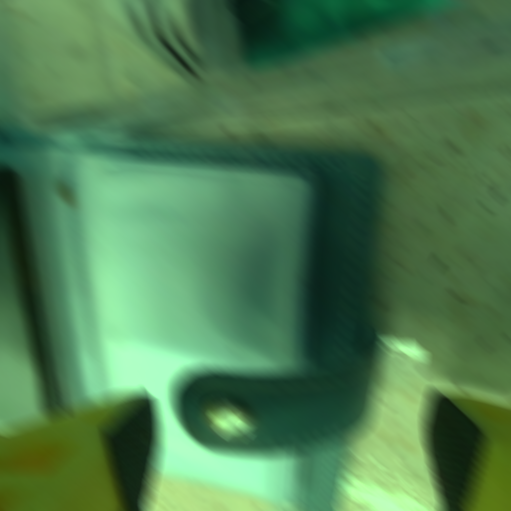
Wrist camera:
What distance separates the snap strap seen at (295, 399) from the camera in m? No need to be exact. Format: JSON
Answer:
{"estimate_m": 0.09}
